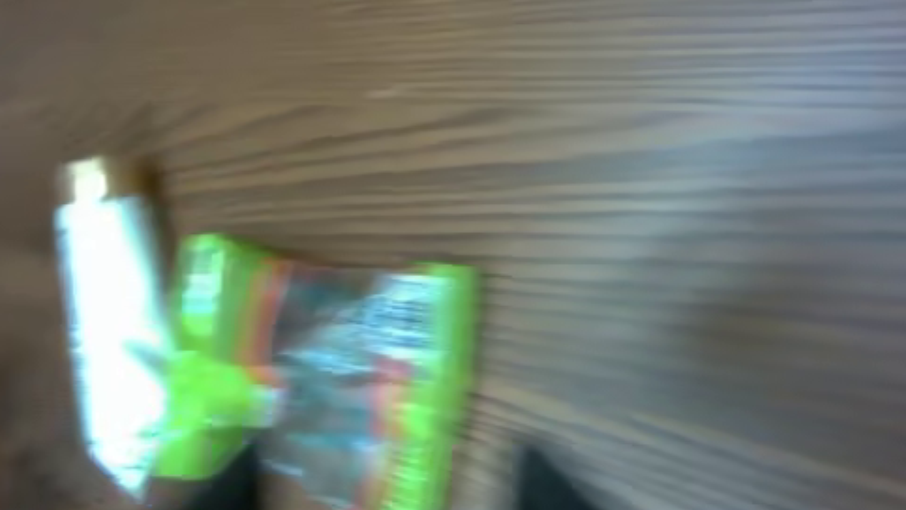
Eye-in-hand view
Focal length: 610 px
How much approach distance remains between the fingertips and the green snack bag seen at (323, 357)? approx. 16.8 cm
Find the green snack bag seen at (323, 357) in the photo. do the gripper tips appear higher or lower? lower
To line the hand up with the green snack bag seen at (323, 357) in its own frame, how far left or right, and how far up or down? 3.1 cm to the left; 10.0 cm down
